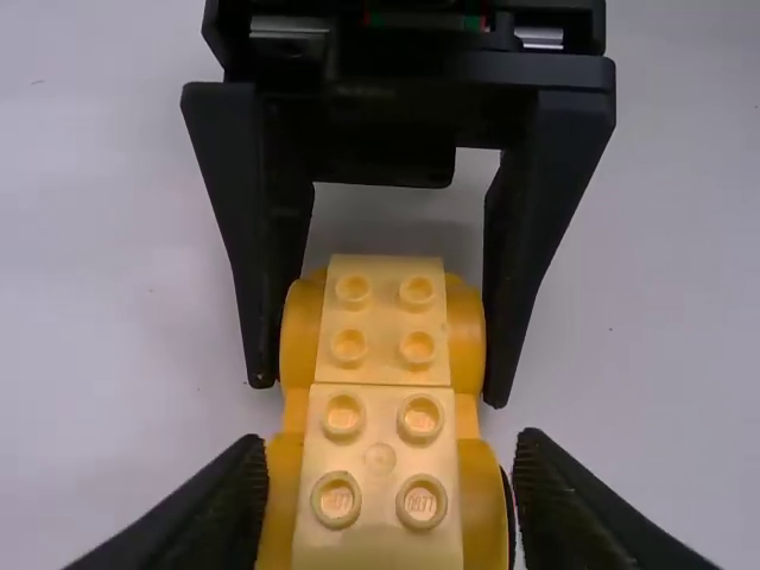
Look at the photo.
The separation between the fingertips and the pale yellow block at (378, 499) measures 0.9 cm.
